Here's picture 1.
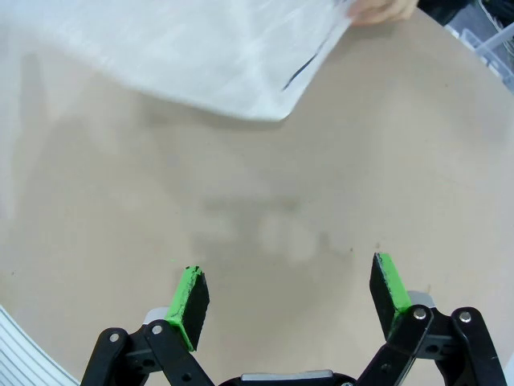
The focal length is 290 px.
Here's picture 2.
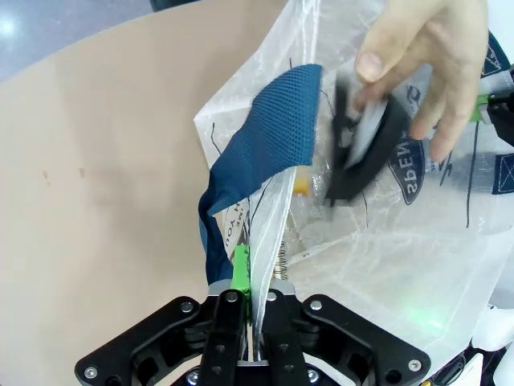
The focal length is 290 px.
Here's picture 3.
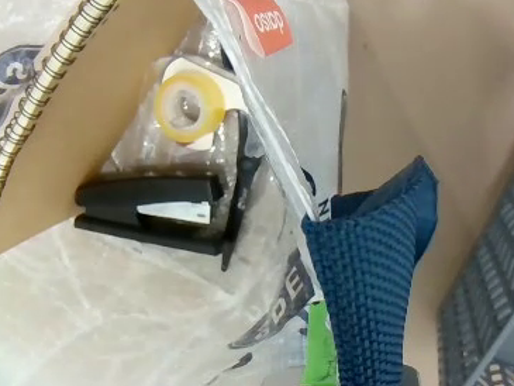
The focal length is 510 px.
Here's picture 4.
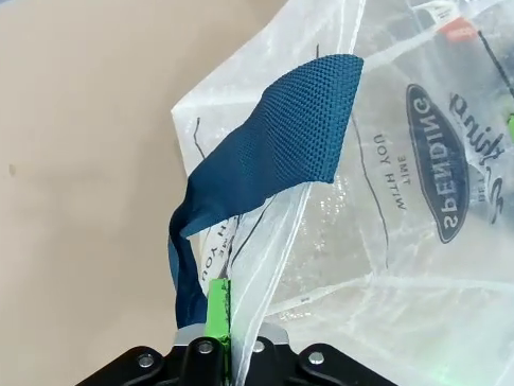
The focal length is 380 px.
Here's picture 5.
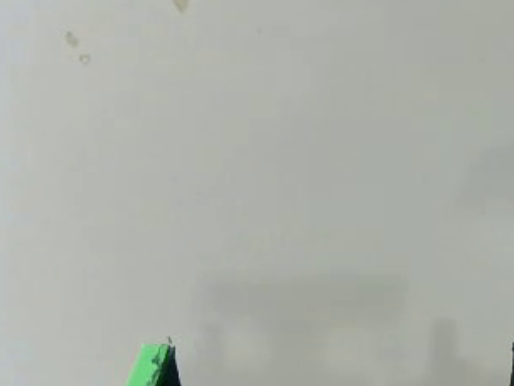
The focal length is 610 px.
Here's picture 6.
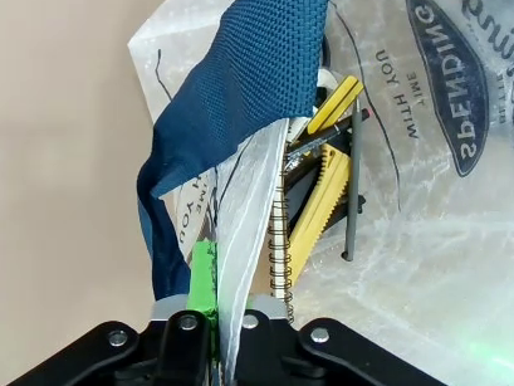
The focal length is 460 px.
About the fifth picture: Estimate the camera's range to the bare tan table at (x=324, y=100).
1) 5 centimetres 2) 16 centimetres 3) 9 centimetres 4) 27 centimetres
4) 27 centimetres
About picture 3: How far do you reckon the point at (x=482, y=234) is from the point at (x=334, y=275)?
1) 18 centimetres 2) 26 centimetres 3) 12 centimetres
2) 26 centimetres
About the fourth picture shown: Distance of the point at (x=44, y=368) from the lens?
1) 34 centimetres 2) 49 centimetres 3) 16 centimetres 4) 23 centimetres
1) 34 centimetres
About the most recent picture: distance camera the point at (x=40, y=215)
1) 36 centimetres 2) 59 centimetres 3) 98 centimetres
1) 36 centimetres
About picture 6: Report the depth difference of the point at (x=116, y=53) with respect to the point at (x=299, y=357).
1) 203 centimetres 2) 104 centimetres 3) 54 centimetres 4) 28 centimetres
4) 28 centimetres
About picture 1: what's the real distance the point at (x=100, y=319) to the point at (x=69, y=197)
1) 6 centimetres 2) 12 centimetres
2) 12 centimetres
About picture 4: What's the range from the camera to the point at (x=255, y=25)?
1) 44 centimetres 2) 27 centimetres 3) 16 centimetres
1) 44 centimetres
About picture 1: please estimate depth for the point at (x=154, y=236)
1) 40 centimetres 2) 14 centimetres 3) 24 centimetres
3) 24 centimetres
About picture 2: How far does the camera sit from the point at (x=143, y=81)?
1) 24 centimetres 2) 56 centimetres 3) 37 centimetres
3) 37 centimetres
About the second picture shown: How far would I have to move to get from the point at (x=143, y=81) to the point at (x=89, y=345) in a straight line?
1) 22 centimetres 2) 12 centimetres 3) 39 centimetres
3) 39 centimetres
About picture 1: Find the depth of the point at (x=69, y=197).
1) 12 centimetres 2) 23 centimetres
2) 23 centimetres
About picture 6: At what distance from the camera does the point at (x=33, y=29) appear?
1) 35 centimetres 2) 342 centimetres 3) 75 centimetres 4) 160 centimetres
1) 35 centimetres
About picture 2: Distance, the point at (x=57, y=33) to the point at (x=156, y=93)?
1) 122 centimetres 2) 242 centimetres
1) 122 centimetres
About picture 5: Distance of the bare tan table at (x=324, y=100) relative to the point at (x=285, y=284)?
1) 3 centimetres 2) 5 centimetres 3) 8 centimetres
3) 8 centimetres
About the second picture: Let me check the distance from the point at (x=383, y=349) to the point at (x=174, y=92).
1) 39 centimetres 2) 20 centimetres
1) 39 centimetres
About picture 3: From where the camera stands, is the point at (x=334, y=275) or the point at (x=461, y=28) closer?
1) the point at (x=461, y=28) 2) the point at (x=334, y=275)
2) the point at (x=334, y=275)
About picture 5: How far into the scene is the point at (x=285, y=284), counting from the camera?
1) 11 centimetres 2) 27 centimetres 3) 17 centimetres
2) 27 centimetres
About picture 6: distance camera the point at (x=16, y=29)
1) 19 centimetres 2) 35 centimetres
2) 35 centimetres
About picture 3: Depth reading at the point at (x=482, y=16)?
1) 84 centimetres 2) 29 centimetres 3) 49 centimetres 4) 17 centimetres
2) 29 centimetres
